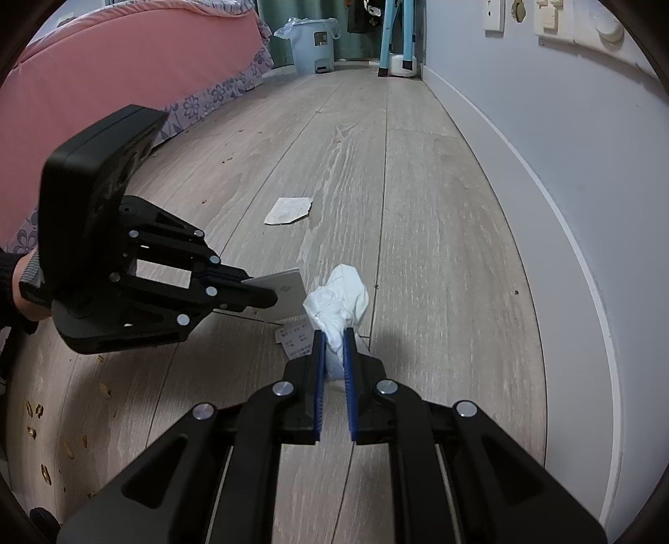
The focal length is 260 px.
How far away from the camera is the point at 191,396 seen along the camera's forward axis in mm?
157

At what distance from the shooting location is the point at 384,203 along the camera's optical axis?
27.2 cm

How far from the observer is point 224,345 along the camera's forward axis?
18.3cm

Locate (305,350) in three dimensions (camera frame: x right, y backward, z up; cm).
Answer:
(-1.8, -17.6, -5.4)

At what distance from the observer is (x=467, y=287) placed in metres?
0.199

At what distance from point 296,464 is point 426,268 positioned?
7.41 inches

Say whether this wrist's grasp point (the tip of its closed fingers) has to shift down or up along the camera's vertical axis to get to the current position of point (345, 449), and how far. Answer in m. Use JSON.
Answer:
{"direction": "down", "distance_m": 0.076}

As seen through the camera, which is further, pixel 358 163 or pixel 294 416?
pixel 358 163

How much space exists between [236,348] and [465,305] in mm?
188

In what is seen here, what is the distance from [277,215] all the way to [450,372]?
226mm

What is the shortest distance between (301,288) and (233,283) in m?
0.047

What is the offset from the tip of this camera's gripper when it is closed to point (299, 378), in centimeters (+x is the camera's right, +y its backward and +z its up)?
(-1.2, 4.5, -0.1)

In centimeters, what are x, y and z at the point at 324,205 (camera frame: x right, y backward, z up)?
(-0.7, -27.6, 7.7)

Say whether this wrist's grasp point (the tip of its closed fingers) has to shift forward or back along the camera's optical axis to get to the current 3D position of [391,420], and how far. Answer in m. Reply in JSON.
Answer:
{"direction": "back", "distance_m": 0.065}

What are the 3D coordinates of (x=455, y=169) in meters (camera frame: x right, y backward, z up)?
(0.183, -0.316, 0.153)

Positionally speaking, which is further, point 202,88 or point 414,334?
point 202,88

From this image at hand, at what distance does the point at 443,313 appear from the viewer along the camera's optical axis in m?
0.187

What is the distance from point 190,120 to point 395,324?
79.5 centimetres

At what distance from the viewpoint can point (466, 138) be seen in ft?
1.261

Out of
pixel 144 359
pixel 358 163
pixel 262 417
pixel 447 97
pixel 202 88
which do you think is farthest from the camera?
pixel 202 88

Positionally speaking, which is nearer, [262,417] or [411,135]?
[262,417]

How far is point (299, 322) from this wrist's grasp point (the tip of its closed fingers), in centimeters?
6.4

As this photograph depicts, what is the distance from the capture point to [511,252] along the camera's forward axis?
218 millimetres

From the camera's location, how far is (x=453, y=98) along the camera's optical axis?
0.447 metres

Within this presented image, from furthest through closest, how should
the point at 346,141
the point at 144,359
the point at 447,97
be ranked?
the point at 447,97 → the point at 346,141 → the point at 144,359

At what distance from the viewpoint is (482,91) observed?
0.286 meters

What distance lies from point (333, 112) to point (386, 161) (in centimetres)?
26.9
